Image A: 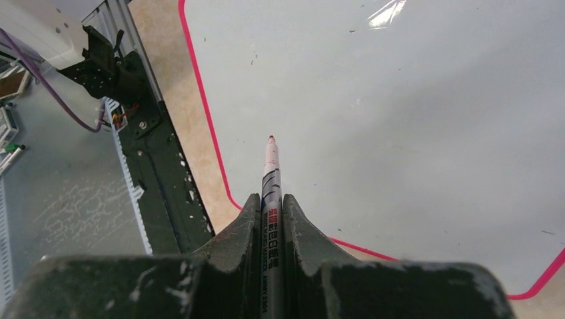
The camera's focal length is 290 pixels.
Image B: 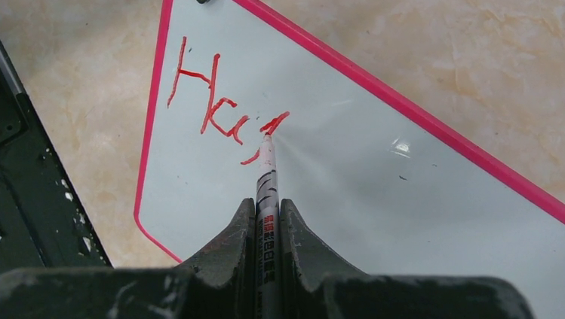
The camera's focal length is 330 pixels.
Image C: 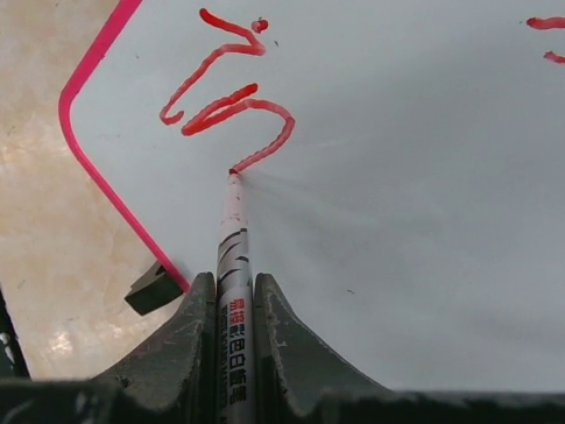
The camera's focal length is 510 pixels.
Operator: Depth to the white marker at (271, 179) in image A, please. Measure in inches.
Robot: 5.9 inches
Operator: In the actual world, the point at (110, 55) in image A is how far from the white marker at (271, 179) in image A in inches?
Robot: 19.0 inches
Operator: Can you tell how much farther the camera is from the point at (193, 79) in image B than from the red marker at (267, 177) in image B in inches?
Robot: 2.2 inches
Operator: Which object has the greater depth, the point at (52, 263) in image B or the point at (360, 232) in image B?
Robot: The point at (52, 263) in image B
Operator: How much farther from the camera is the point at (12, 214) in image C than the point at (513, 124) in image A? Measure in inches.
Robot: 2.5 inches
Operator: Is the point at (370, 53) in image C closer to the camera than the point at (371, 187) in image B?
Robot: Yes
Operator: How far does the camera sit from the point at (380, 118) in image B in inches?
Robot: 6.4 inches
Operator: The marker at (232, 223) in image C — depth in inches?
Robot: 6.2 inches
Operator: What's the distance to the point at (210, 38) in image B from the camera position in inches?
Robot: 7.2 inches
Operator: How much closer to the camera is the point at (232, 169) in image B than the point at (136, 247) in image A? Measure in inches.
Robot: 10.3 inches
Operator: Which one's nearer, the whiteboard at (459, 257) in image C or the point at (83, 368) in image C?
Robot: The whiteboard at (459, 257) in image C
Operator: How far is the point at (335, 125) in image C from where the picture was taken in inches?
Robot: 6.2 inches
